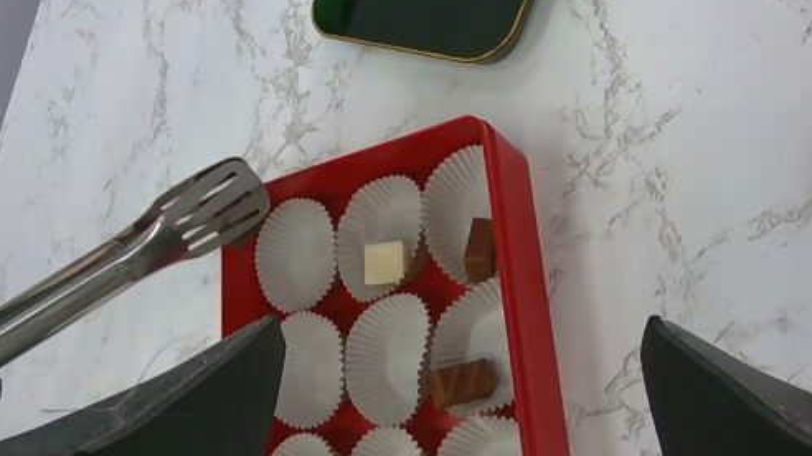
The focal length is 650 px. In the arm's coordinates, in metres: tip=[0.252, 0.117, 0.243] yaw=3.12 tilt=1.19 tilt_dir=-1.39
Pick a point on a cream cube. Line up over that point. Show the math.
Cream cube: at (388, 256)
Going straight down, the gripper lands at: (655, 387)
Offset right in the image: about -0.159 m
Offset up in the image: about 0.087 m
Image right, in the arm's axes = (cos(yaw), sin(yaw)) = (cos(3.12), sin(3.12)) = (-1.000, 0.022)
Image up, in the arm's axes = (-sin(yaw), cos(yaw)) = (-0.022, -1.000)
Move = offset right * image right + offset up * image up = -0.159 * (-1.000, 0.022) + 0.087 * (-0.022, -1.000) = (0.157, -0.090) m
New position = tip + move = (0.252, 0.117) + (0.157, -0.090) = (0.409, 0.027) m
Length of the move = sqrt(0.157^2 + (-0.090)^2) = 0.181 m
Lined up already (within 0.02 m)? 0.181 >= 0.02, so no
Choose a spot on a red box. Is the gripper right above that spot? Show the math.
Red box: at (329, 182)
Going straight down, the gripper lands at: (655, 387)
Offset right in the image: about -0.192 m
Offset up in the image: about 0.137 m
Image right, in the arm's axes = (cos(yaw), sin(yaw)) = (cos(3.12), sin(3.12)) = (-1.000, 0.022)
Image up, in the arm's axes = (-sin(yaw), cos(yaw)) = (-0.022, -1.000)
Move = offset right * image right + offset up * image up = -0.192 * (-1.000, 0.022) + 0.137 * (-0.022, -1.000) = (0.189, -0.141) m
New position = tip + move = (0.252, 0.117) + (0.189, -0.141) = (0.441, -0.024) m
Length of the move = sqrt(0.189^2 + (-0.141)^2) = 0.236 m
Lined up (within 0.02 m)? 0.236 >= 0.02, so no
